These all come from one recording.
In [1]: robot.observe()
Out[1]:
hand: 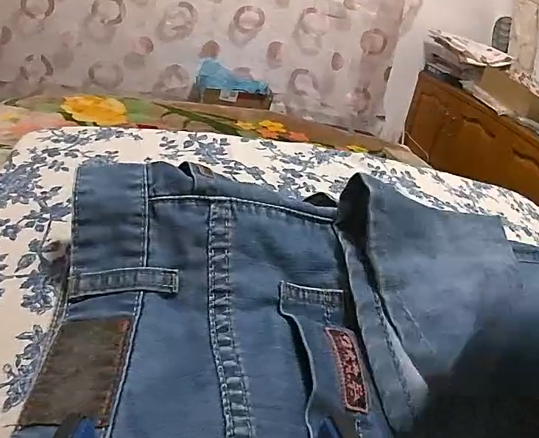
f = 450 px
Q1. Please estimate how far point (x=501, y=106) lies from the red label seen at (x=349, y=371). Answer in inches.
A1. It's about 77 inches.

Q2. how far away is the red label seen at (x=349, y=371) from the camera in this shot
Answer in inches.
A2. Roughly 8 inches from the viewpoint.

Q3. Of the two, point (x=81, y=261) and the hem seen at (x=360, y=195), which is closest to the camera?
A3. Point (x=81, y=261), by the look of it.

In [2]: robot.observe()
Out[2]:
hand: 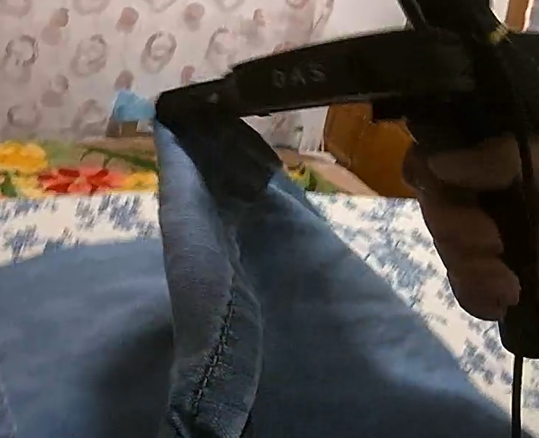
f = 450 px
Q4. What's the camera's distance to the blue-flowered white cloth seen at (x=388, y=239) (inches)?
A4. 20 inches.

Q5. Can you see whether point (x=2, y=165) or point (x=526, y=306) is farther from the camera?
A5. Point (x=2, y=165) lies farther out.

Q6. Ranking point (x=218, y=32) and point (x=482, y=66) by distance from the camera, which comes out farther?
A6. Farther: point (x=218, y=32)

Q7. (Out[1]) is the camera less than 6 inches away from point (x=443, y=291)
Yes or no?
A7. No.

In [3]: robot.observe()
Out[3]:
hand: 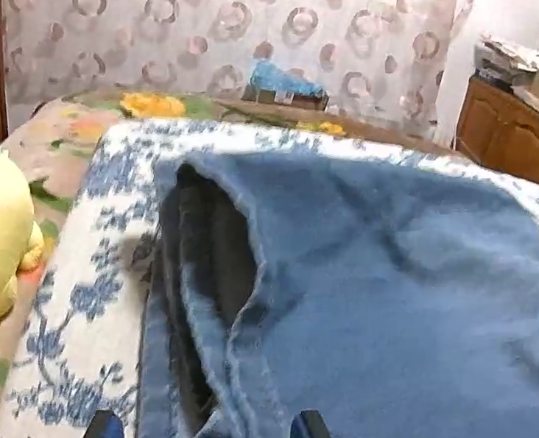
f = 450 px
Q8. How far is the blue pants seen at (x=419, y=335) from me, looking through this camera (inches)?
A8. Roughly 8 inches from the viewpoint.

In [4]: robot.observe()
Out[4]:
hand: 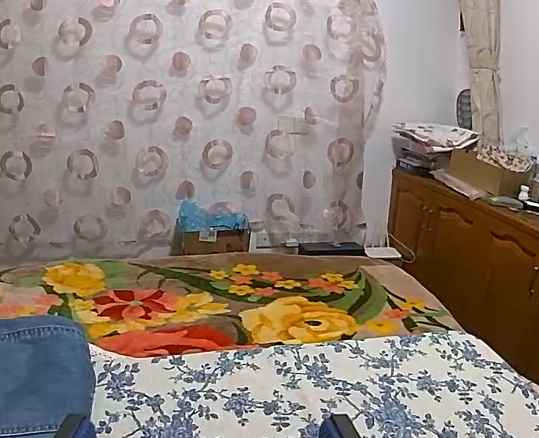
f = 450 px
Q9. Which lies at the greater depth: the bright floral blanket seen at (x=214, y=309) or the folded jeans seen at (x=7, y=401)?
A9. The bright floral blanket lies farther out.

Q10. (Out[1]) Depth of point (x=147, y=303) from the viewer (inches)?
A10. 8 inches from the camera.

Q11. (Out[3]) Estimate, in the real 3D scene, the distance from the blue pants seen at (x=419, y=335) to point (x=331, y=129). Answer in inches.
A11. The distance is about 51 inches.

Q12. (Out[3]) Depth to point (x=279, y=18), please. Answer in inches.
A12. Close to 78 inches.

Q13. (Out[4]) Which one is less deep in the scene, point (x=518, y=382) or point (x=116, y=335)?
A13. I'd say point (x=518, y=382).

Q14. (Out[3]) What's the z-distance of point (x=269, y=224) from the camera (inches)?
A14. It's roughly 8 inches from the lens.

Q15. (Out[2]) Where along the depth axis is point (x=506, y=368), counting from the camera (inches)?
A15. The depth is 14 inches.

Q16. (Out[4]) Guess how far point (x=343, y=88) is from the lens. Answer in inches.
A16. Roughly 86 inches.

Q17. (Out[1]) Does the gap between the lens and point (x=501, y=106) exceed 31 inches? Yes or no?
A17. Yes.

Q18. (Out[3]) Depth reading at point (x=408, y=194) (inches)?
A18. 10 inches.

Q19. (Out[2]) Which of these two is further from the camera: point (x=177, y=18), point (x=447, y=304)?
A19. Point (x=177, y=18) is further.

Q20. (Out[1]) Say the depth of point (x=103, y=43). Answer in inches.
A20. Its depth is about 74 inches.

